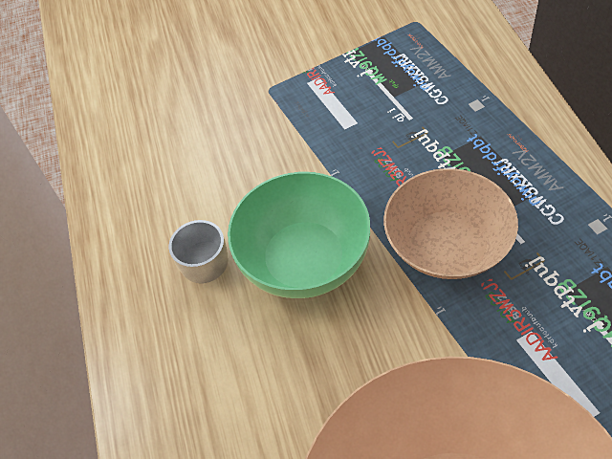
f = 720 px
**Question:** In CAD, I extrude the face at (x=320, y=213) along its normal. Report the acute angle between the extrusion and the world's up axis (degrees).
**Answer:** 40

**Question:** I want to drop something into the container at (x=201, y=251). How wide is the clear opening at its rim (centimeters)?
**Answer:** 4.6

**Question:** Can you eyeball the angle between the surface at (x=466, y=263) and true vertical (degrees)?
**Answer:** 90

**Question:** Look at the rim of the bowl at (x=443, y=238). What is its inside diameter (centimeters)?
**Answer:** 11.2

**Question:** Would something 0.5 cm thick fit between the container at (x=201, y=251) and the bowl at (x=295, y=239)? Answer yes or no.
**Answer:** yes

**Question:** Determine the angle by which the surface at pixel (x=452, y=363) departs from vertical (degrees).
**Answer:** 22

